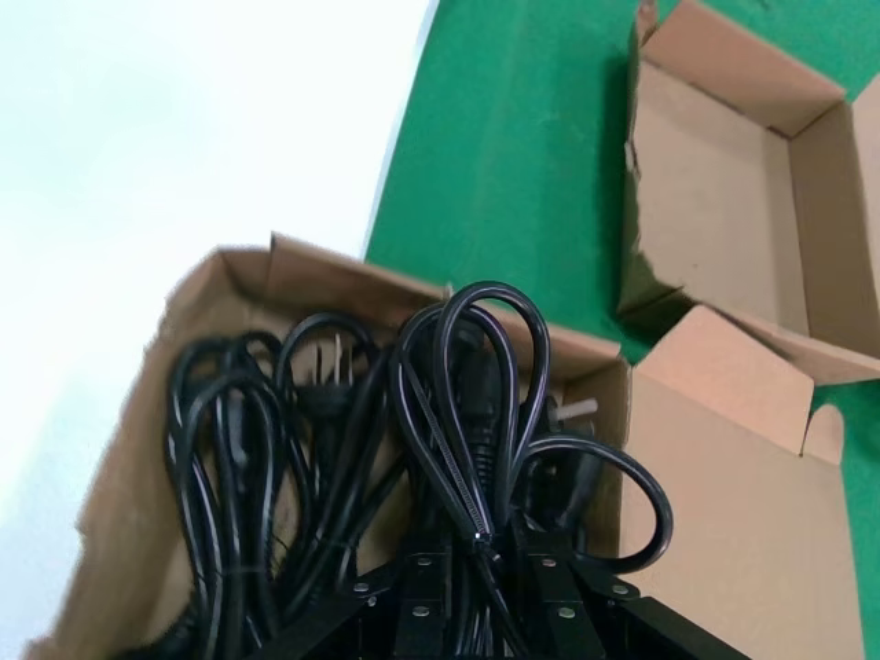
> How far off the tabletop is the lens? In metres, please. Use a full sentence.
The lens's height over the tabletop is 0.270 metres.
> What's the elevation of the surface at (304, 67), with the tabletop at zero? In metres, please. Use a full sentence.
The surface at (304, 67) is 0.000 metres above the tabletop.
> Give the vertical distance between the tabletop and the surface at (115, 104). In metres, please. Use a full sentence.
Relative to the tabletop, the height of the surface at (115, 104) is 0.000 metres.
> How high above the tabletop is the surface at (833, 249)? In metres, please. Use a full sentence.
The surface at (833, 249) is 0.026 metres above the tabletop.
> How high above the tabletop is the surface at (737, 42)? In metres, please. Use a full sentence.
Relative to the tabletop, the height of the surface at (737, 42) is 0.048 metres.
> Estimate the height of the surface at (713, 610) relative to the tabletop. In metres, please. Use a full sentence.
Measured up from the tabletop, the surface at (713, 610) is at 0.031 metres.
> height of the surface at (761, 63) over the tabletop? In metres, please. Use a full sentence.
Measured up from the tabletop, the surface at (761, 63) is at 0.043 metres.
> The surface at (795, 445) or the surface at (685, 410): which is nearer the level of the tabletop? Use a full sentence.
The one that's lower is the surface at (795, 445).
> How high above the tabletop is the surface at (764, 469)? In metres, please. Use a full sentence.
Relative to the tabletop, the height of the surface at (764, 469) is 0.022 metres.
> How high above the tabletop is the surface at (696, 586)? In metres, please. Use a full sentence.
Measured up from the tabletop, the surface at (696, 586) is at 0.035 metres.
